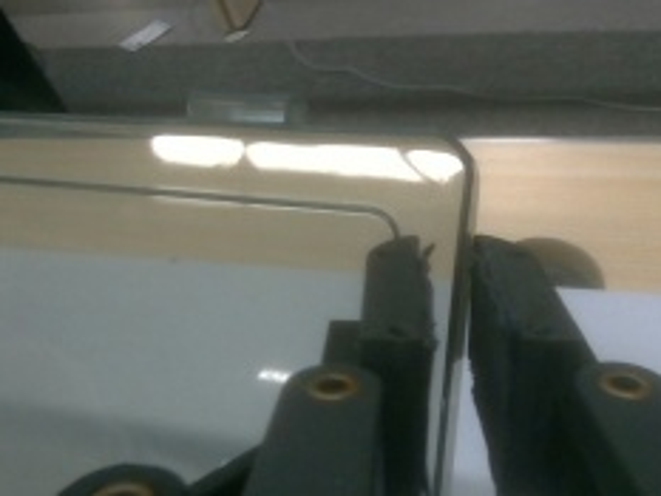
The surface at (x=653, y=38) or the surface at (x=157, y=100), farther from camera? -> the surface at (x=157, y=100)
I need to know: is the surface at (x=540, y=86) nearer the camera than the surface at (x=531, y=454) is? -> no
The surface at (x=531, y=72) further away than the surface at (x=182, y=49)? -> no
Let me know the depth of the surface at (x=642, y=94). A rough figure will do. -> about 4 ft
What is the true 3D distance from the surface at (x=540, y=86) to the surface at (x=157, y=100)? A rough figure will do. -> about 3 ft
